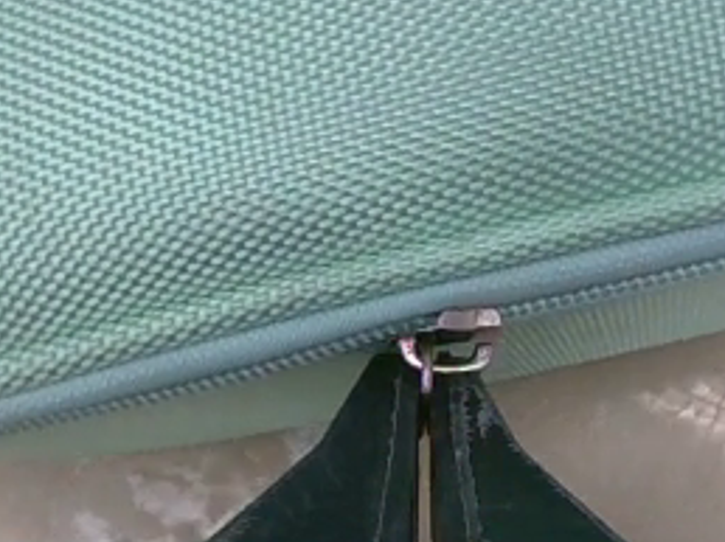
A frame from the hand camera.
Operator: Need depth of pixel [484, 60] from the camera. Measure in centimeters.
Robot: 12.1 cm.
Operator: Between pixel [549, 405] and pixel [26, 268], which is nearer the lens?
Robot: Pixel [26, 268].
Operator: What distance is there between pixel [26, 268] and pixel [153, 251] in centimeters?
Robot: 1.4 cm.
